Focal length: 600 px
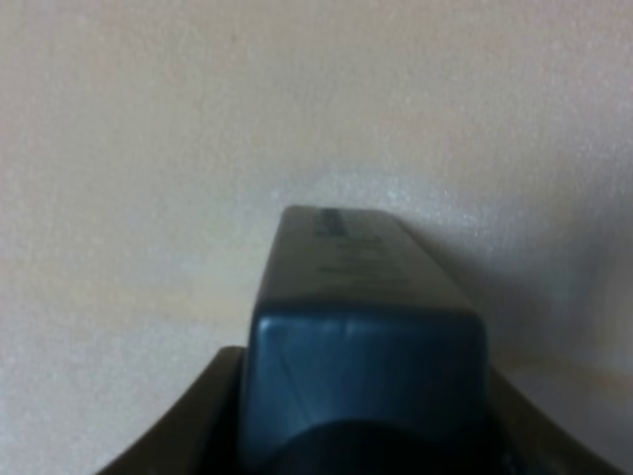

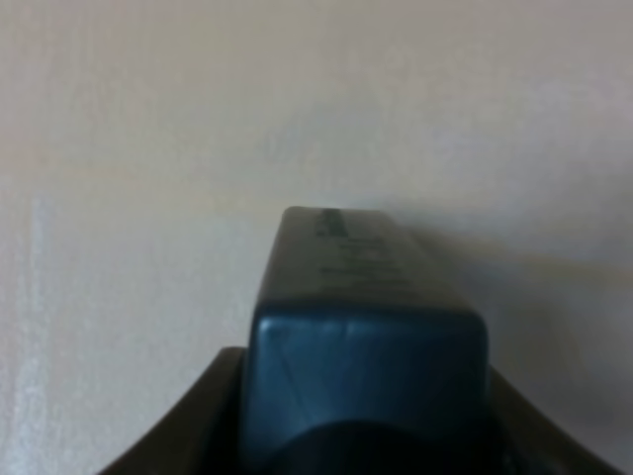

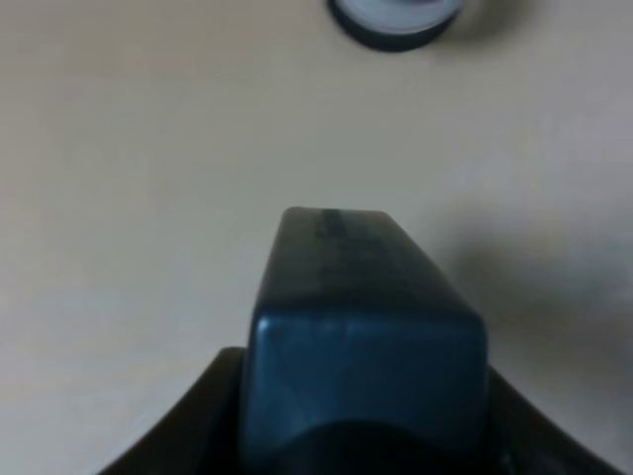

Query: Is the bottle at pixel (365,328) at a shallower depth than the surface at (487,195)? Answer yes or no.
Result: yes
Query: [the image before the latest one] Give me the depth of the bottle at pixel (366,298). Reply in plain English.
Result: Maybe 83 millimeters.
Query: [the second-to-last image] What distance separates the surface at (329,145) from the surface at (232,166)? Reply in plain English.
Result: Estimated: 41 millimeters.
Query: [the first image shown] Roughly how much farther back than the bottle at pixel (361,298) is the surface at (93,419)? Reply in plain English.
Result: Roughly 106 millimeters.
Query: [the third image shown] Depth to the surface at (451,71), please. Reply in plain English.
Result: About 348 millimeters.
